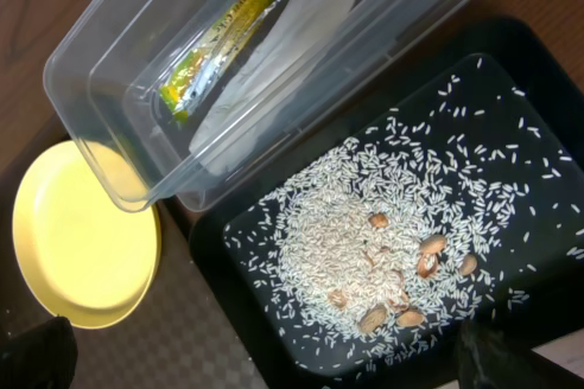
The separation between the fingertips and the black tray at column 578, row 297 measures 25.6 cm.
The separation between the fingertips and the yellow plate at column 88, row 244 measures 34.9 cm.
